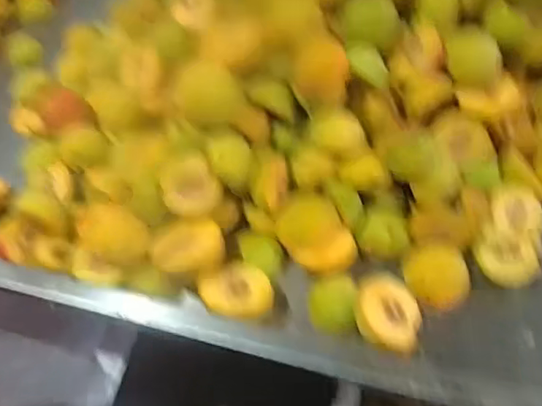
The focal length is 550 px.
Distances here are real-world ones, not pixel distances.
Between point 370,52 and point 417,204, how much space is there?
168 millimetres

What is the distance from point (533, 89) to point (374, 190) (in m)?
0.249

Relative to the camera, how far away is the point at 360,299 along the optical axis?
0.522 metres

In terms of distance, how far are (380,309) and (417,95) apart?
0.797 feet

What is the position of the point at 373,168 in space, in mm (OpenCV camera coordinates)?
(110, -37, 592)

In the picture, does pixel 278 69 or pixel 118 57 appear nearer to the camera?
pixel 278 69

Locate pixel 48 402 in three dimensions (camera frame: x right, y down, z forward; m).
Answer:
(-0.270, 0.243, 0.668)

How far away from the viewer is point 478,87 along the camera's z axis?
0.595 meters

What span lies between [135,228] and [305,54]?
25.2cm

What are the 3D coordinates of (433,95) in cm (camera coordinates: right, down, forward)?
(17.7, -11.8, 60.0)

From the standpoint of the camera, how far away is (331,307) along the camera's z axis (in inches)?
21.26

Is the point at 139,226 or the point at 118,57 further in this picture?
the point at 118,57

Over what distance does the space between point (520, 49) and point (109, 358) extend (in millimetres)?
630

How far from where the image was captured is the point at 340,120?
579mm

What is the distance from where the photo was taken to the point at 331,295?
54.4 centimetres

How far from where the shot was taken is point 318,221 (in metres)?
0.586

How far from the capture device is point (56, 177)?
65.5 cm

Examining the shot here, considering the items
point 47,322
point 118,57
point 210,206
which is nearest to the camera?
point 210,206

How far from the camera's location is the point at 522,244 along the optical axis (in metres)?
0.560

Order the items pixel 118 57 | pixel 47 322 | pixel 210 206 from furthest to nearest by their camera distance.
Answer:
pixel 47 322
pixel 118 57
pixel 210 206

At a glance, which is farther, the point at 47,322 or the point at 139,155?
the point at 47,322

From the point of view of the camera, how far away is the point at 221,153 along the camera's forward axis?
565 mm

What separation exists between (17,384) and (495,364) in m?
0.552
